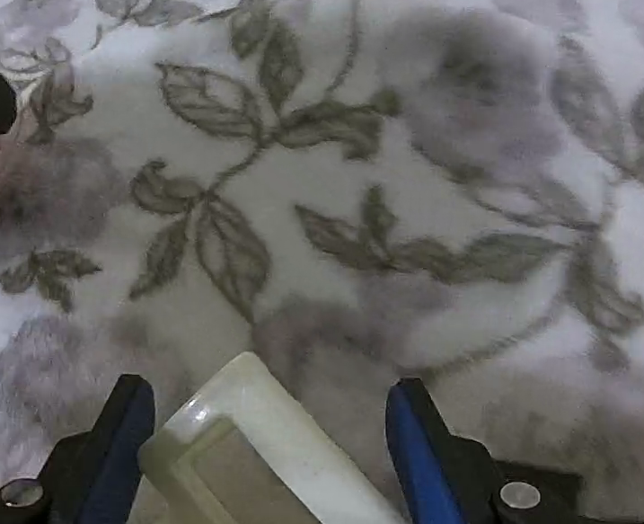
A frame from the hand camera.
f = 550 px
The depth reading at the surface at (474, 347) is fifteen centimetres.
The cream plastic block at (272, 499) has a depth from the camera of ten centimetres.
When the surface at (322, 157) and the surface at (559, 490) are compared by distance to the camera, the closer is the surface at (559, 490).
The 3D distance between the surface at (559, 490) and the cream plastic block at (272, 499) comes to seven centimetres.
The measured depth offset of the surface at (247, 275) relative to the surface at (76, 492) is nine centimetres.
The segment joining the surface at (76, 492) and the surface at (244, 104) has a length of fifteen centimetres.
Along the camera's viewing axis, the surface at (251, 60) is twenty centimetres out.
